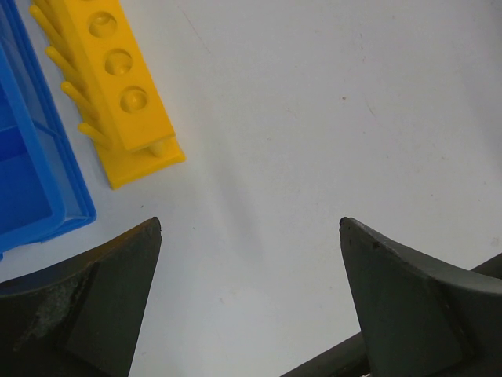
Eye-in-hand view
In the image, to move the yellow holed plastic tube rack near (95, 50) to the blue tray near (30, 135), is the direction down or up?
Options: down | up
down
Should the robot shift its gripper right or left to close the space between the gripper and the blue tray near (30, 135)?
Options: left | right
left
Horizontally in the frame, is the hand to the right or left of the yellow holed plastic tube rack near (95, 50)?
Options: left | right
right
